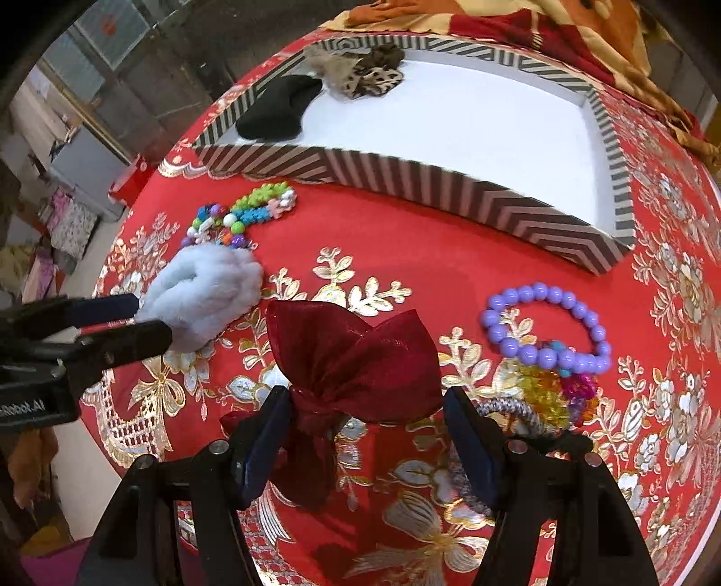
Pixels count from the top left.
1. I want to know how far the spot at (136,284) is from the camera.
19.4 cm
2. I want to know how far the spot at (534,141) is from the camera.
15.2 cm
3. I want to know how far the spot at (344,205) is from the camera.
16.5 cm
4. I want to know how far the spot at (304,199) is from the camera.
17.3 cm
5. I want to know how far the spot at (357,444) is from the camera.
12.7 cm
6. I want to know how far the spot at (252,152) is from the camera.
15.8 cm
